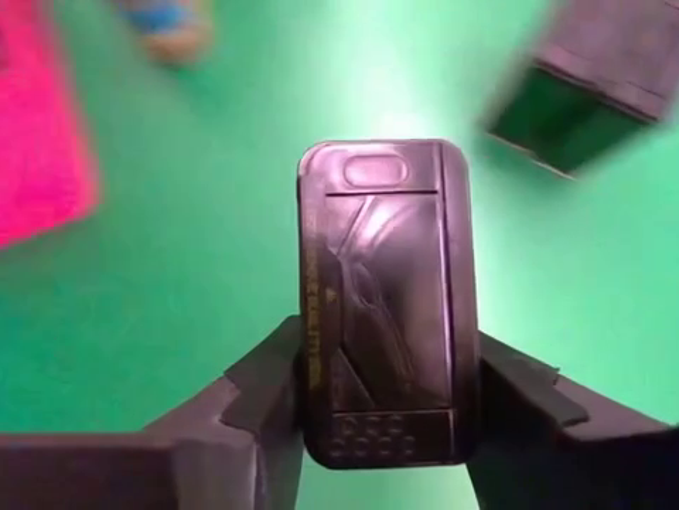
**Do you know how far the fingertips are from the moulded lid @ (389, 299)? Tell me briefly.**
From the end effector fingertips to the moulded lid @ (389, 299) it is 1.2 inches.

